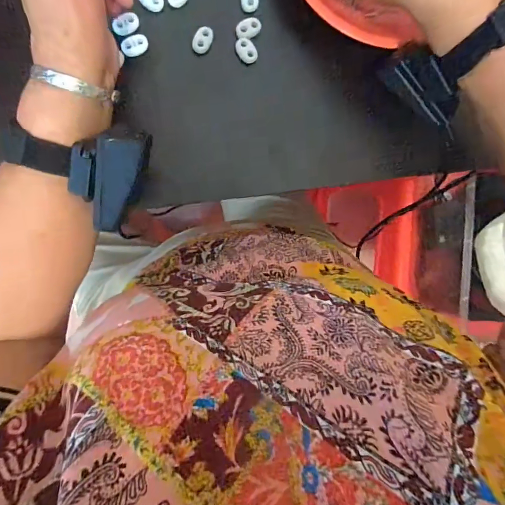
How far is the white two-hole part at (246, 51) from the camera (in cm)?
30.0
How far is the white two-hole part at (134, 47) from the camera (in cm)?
29.2
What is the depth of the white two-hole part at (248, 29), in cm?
30.0
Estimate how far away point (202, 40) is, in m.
0.295
